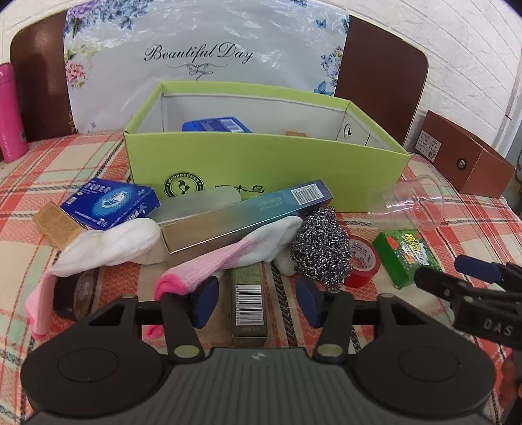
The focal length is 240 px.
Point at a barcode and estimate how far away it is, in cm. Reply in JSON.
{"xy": [249, 301], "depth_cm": 15.0}
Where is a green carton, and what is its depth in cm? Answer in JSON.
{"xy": [346, 151], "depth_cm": 20.1}
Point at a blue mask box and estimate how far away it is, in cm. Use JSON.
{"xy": [102, 204], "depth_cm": 17.5}
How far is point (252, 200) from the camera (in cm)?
18.3
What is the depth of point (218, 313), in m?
0.163
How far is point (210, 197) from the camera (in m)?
0.206
